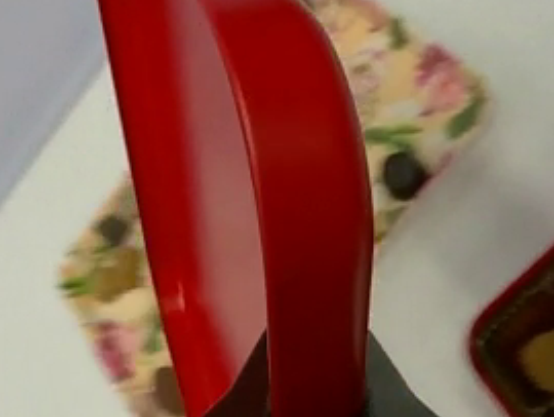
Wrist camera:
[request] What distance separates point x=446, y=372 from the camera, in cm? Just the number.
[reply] 40.8
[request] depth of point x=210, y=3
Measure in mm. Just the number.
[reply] 96
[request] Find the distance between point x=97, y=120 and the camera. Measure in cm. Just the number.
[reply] 67.1
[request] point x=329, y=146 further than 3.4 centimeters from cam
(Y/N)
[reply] Y
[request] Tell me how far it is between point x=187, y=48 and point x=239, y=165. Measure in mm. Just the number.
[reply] 37
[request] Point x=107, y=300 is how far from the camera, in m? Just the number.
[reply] 0.573
